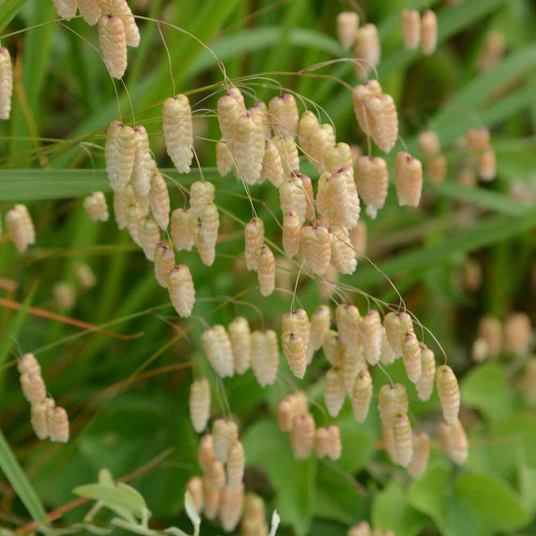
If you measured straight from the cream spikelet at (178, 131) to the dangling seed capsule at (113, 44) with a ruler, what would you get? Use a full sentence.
The cream spikelet at (178, 131) and the dangling seed capsule at (113, 44) are 2.1 centimeters apart.

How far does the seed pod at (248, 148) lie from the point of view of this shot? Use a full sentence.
The seed pod at (248, 148) sits 22.5 centimeters from the camera.

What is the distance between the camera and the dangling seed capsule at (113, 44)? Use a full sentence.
The dangling seed capsule at (113, 44) appears at a camera distance of 22.7 centimeters.

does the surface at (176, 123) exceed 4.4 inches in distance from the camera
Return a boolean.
true

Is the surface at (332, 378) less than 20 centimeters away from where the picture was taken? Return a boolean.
false

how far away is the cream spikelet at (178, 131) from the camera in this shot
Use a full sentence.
The camera sees the cream spikelet at (178, 131) at a depth of 22.8 centimeters.

